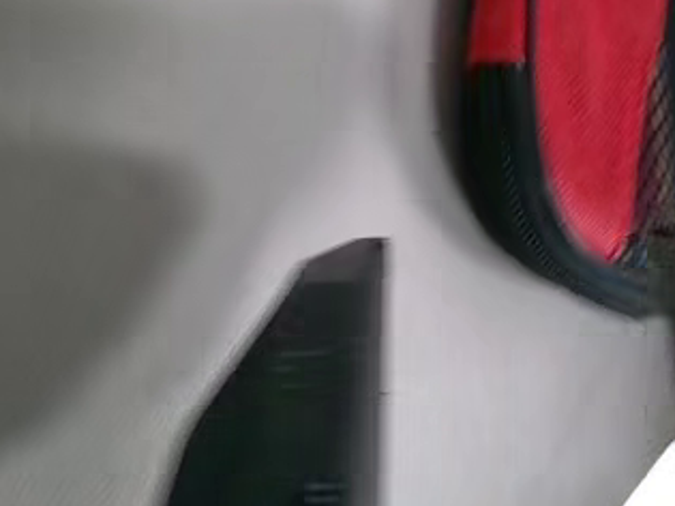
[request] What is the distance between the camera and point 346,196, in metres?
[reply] I'd estimate 0.133 metres.
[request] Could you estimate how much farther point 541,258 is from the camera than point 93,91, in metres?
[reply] It's 0.079 metres farther away.
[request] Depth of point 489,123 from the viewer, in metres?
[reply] Around 0.156 metres.
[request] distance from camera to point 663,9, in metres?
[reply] Maybe 0.221 metres.
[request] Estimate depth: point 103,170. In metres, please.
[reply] 0.095 metres.
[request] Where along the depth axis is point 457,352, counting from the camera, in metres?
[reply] The camera is 0.161 metres from point 457,352.
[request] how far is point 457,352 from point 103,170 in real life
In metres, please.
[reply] The distance is about 0.086 metres.
